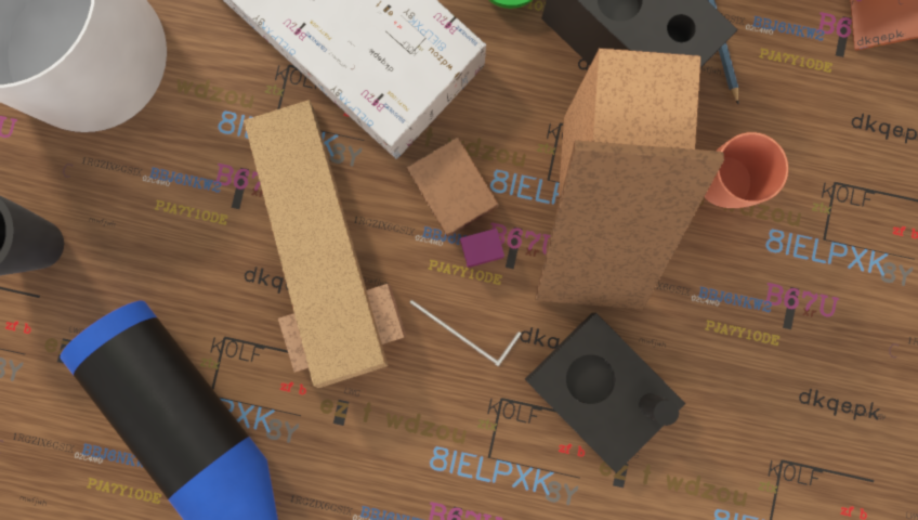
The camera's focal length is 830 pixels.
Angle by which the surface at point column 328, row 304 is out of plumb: 79°
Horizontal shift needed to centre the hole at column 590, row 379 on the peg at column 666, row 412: 5 cm
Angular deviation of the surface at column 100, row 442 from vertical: 90°
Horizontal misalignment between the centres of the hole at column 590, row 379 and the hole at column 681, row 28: 24 cm
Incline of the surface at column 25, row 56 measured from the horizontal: 0°
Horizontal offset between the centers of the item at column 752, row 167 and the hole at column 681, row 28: 10 cm
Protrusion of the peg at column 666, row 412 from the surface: 5 cm
